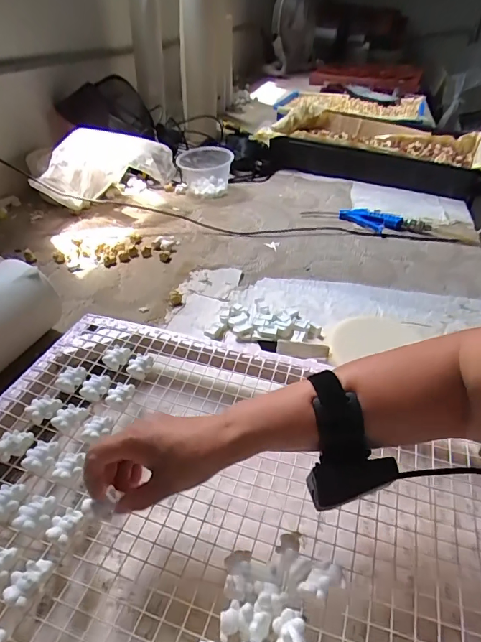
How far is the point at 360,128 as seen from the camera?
1444 mm

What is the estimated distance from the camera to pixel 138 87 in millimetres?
1331

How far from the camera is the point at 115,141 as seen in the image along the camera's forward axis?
901mm

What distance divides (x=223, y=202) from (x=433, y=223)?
50.3 cm

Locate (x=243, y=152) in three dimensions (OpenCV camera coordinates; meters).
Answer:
(0.010, -0.496, 1.233)

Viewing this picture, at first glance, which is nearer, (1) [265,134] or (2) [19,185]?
(2) [19,185]

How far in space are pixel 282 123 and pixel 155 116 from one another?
0.420 m

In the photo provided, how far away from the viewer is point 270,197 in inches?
43.13

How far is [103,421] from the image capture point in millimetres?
431

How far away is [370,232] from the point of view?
3.061 ft

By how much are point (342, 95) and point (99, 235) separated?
1.438m

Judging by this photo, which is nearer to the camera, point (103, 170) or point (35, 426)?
point (35, 426)

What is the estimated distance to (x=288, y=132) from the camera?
1278 mm

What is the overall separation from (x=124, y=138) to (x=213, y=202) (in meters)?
0.251

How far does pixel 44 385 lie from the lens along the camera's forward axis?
0.474 metres

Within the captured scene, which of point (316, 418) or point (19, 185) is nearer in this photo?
point (316, 418)

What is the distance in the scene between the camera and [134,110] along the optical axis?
3.598ft

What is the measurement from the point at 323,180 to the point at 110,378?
0.936 m

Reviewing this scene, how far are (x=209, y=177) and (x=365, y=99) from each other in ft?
3.297

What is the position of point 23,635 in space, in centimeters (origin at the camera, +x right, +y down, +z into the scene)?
(-17.0, 24.6, 32.7)

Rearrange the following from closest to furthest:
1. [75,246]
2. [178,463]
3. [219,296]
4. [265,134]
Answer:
[178,463], [219,296], [75,246], [265,134]

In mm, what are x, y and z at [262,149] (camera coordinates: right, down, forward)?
(69, -538, 1316)

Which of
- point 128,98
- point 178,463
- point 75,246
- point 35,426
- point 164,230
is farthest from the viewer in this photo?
point 128,98
